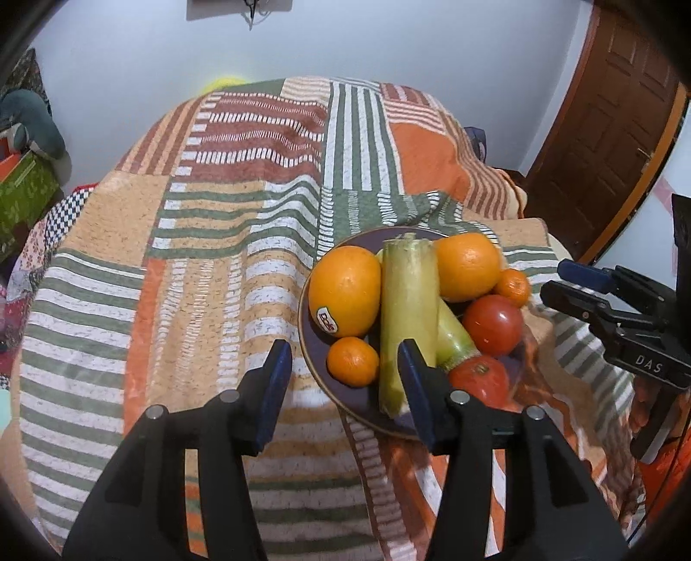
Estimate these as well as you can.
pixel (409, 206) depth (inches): 11.8
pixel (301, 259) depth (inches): 8.9
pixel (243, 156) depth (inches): 10.9
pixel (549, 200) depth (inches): 60.7
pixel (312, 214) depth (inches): 10.4
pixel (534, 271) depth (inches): 10.3
